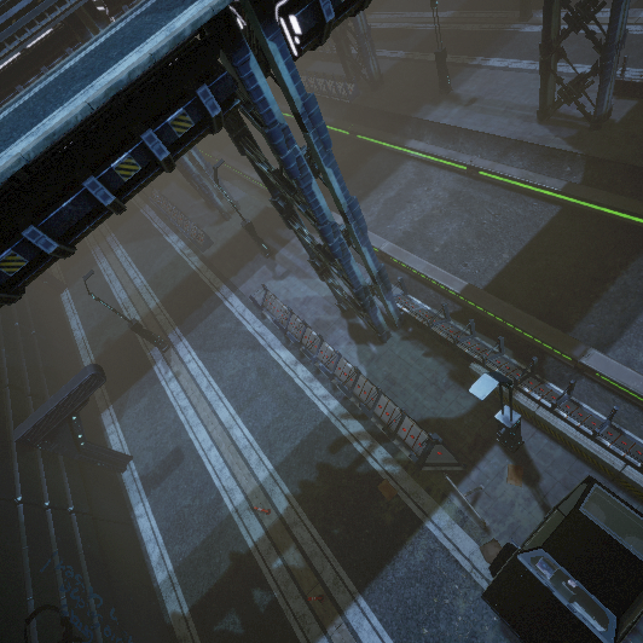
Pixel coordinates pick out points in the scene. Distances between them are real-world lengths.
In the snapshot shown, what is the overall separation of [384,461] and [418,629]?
458 centimetres

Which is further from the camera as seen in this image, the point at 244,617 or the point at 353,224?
the point at 244,617

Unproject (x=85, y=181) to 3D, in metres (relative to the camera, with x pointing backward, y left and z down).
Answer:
(-6.92, 4.19, -2.48)

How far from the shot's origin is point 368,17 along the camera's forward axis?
3477cm

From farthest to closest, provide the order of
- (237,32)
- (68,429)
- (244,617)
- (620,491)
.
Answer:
(68,429), (244,617), (620,491), (237,32)

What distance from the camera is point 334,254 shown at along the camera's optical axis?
1160cm

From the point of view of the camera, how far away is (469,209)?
1938cm

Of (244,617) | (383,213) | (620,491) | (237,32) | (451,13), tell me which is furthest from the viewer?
(451,13)

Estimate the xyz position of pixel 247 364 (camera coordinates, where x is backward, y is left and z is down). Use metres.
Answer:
(-18.20, 3.49, 2.02)

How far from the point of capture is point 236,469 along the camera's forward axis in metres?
15.4

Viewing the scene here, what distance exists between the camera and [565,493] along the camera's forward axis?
35.8 ft

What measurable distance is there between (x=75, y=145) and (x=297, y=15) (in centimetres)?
496

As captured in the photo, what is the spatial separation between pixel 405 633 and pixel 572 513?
5770 millimetres

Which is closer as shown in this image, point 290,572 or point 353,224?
point 353,224

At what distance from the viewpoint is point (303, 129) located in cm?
912

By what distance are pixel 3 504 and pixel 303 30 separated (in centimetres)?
1501

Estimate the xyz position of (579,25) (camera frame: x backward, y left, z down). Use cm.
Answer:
(-1511, -1016, -1164)

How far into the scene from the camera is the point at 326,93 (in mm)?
29469

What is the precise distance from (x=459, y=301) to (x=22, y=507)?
17.2 meters

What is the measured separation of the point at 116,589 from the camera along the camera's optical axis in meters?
12.8

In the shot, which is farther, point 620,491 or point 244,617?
point 244,617

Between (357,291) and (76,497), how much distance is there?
41.4 ft

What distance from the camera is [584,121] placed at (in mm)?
18085
